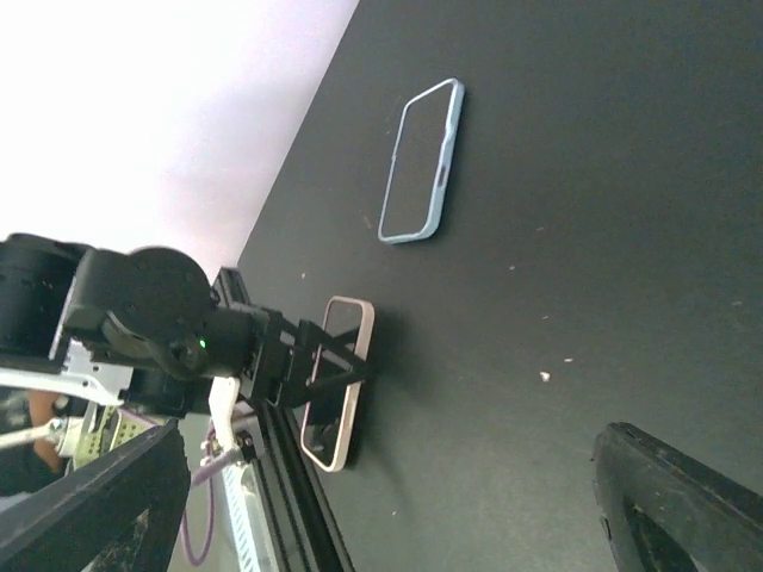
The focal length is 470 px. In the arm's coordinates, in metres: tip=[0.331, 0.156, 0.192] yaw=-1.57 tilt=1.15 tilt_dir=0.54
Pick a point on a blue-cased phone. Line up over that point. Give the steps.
Blue-cased phone: at (411, 211)
Spot straight below the gripper: (712, 483)
Error right in the picture: about -0.173 m
Error up in the picture: about 0.231 m
Picture right, in the arm's axes = (cos(yaw), sin(yaw)) = (cos(-1.57), sin(-1.57)) = (0.001, -1.000)
Picture up, in the arm's axes = (-sin(yaw), cos(yaw)) = (1.000, 0.001)
Move = error right * picture right + error up * picture up = -0.173 * (0.001, -1.000) + 0.231 * (1.000, 0.001) = (0.231, 0.173) m
New position = tip + move = (0.331, 0.156) + (0.231, 0.173) = (0.562, 0.329) m
Length of the move = sqrt(0.231^2 + 0.173^2) = 0.289 m
Lined up before the move (within 0.02 m)? 0.289 >= 0.02, so no
